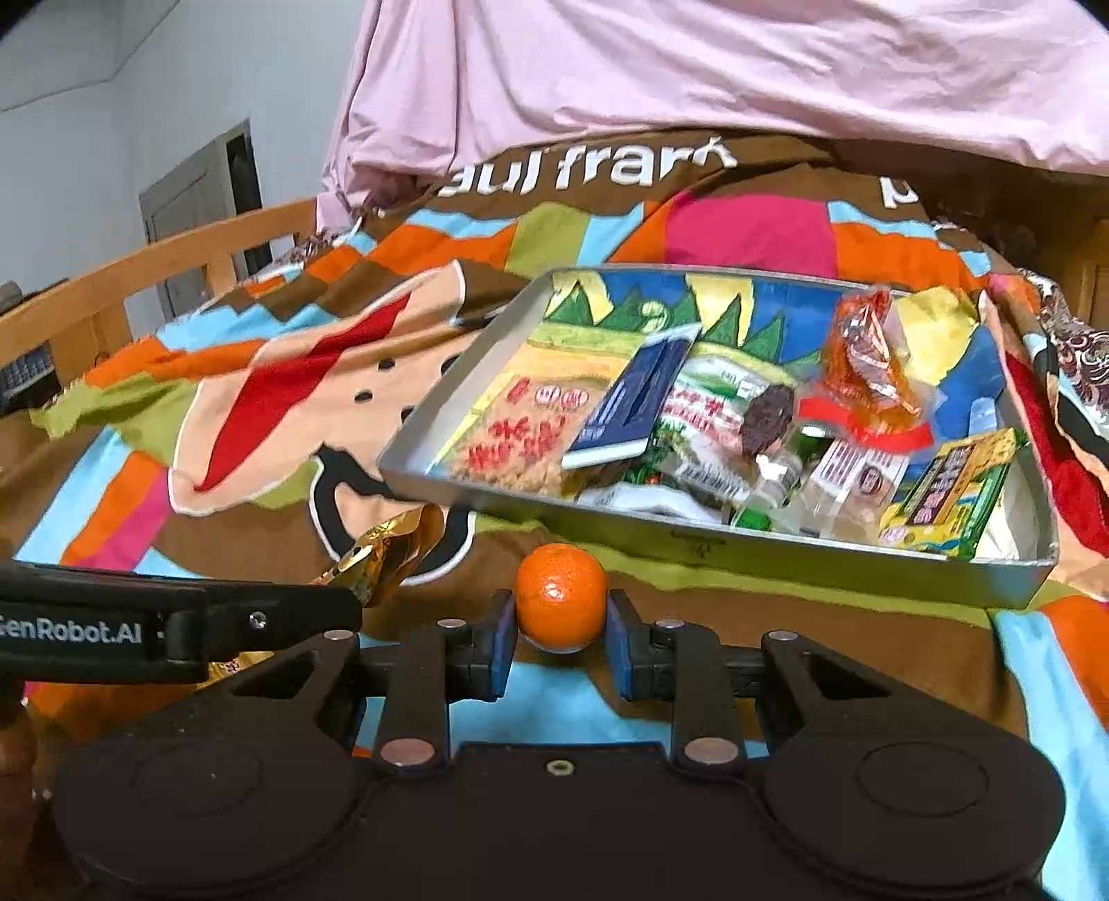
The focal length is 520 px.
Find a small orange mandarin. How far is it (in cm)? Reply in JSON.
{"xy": [559, 600], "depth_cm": 13.2}
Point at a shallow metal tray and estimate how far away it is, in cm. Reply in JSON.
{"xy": [700, 547], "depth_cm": 20.7}
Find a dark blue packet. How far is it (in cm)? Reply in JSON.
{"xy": [633, 402], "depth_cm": 26.6}
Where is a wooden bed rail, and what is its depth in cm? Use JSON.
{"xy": [138, 276], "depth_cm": 44.7}
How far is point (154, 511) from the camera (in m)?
0.260
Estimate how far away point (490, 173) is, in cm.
50.6
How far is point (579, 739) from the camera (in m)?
0.157
